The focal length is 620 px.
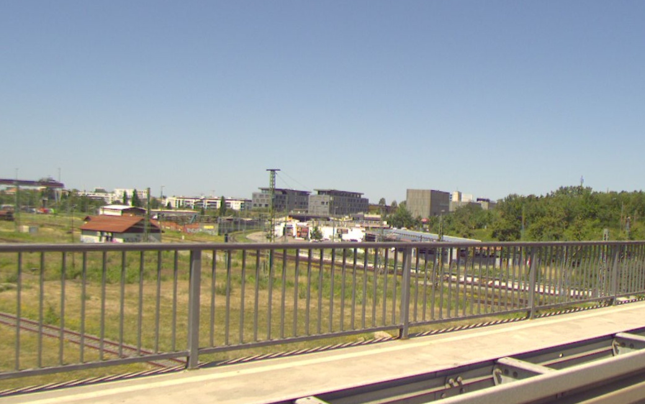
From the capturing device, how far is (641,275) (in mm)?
9803

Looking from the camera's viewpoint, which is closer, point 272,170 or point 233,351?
point 233,351

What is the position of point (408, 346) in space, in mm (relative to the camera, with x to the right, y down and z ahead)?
(6175, 9940, 43261)

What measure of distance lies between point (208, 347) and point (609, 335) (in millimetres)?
37909

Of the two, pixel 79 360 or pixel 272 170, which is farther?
pixel 272 170

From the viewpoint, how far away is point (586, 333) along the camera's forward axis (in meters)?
6.85

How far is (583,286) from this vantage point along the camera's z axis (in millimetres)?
8604

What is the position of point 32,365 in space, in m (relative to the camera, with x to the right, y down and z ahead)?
(-16.33, 8.97, 36.27)

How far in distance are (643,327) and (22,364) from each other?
36544 millimetres

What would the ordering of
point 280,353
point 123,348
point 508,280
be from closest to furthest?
point 508,280
point 280,353
point 123,348

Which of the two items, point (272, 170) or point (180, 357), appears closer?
point (180, 357)

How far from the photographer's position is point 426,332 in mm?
49042

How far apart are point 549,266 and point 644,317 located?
156 centimetres

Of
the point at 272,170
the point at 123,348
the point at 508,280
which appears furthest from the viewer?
the point at 272,170

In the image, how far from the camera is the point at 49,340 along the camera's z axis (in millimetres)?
43333

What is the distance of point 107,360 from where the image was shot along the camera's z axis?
3829 centimetres

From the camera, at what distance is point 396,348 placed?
4304 centimetres

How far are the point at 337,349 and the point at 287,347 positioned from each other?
3356mm

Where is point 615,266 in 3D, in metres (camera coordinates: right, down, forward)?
(4.60, 0.96, 9.26)

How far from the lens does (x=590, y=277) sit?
8705mm

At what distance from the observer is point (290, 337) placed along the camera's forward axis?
151 ft

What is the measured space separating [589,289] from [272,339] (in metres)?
37.1

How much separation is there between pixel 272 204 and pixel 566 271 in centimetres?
6981
